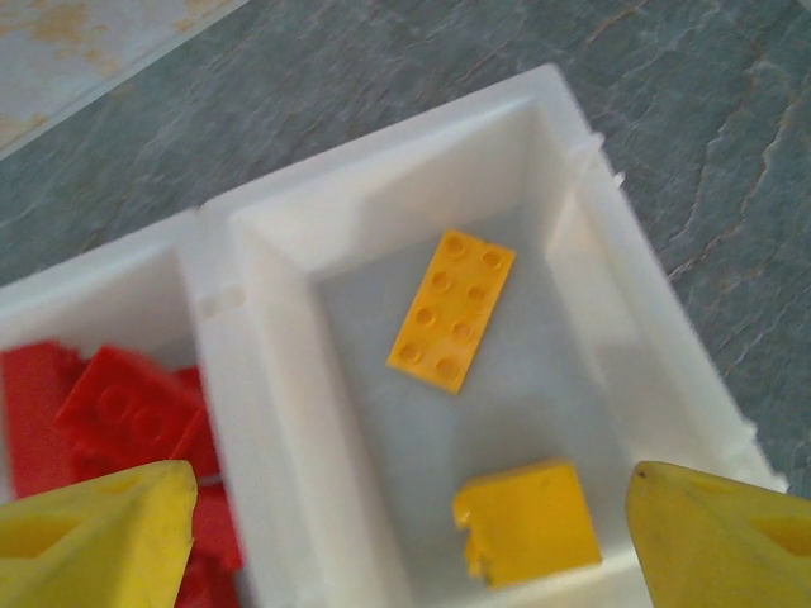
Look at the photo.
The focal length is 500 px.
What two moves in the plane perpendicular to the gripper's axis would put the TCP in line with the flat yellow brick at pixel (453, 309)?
0.7 inches right; 0.8 inches down

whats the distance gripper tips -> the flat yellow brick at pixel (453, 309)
roughly 4.6 inches

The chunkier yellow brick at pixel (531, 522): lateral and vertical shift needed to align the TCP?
1.5 inches right; 2.5 inches down

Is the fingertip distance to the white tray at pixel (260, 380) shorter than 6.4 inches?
yes

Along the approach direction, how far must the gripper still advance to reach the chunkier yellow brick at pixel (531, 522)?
roughly 1.8 inches

